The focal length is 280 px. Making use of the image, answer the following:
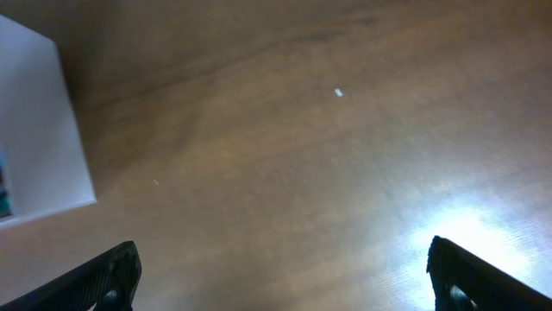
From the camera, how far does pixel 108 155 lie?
1.027 feet

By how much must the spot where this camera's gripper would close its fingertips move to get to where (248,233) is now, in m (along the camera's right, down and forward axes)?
(-0.027, 0.050, 0.208)

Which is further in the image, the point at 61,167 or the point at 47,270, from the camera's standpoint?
the point at 47,270

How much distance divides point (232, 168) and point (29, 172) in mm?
180

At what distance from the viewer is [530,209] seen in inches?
11.23

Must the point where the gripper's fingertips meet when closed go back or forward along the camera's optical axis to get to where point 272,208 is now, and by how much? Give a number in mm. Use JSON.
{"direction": "forward", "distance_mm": 207}

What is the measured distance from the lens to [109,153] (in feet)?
1.027

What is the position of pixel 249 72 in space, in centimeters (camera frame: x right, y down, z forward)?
(-2.6, -9.0, 30.4)

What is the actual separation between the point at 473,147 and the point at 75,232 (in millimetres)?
444

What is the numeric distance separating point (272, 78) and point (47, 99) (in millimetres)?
232

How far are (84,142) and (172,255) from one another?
16.2 centimetres

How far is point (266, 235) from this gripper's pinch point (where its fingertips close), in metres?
0.213

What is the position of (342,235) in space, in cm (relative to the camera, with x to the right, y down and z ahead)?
(7.3, 8.6, 29.7)

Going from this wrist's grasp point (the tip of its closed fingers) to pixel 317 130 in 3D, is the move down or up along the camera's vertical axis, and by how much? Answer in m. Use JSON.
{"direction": "up", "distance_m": 0.061}

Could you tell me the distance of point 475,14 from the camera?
29.0 centimetres

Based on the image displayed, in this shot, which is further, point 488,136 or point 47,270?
point 47,270

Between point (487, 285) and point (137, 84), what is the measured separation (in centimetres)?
33.8

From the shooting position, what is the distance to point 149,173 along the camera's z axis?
0.310m

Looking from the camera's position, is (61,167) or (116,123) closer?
(61,167)

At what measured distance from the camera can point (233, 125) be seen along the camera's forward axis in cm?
30.5

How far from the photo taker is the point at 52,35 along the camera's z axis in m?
0.319

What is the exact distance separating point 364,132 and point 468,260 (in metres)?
0.237

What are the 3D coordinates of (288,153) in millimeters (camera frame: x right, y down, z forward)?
(16, -1, 301)

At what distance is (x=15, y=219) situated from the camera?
0.226 metres

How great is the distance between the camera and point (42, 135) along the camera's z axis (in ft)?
0.874
